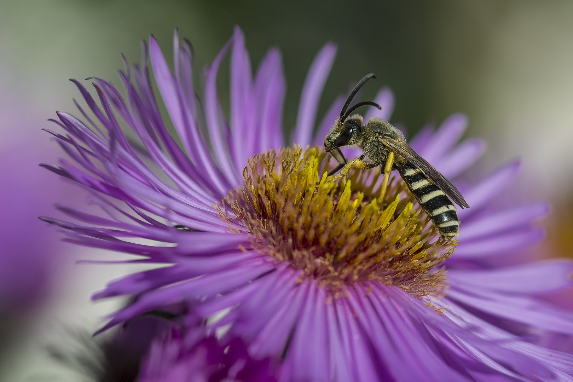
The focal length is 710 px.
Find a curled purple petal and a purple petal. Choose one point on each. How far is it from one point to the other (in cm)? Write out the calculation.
Curled purple petal: at (312, 94), depth: about 5.3 cm
Purple petal: at (181, 113), depth: about 4.5 cm
Difference across the image: about 0.9 cm
Depth difference = 5.3 - 4.5 = 0.8 cm
Straight-line distance = sqrt(difference across the image^2 + depth difference^2) = sqrt(0.9^2 + 0.8^2) = 1.2 cm
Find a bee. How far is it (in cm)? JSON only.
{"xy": [403, 161], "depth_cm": 4.6}
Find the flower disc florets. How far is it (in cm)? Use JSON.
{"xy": [337, 223], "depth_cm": 4.1}
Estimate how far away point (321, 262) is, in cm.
3.9
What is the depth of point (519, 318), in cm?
4.4
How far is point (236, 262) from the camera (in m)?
0.037
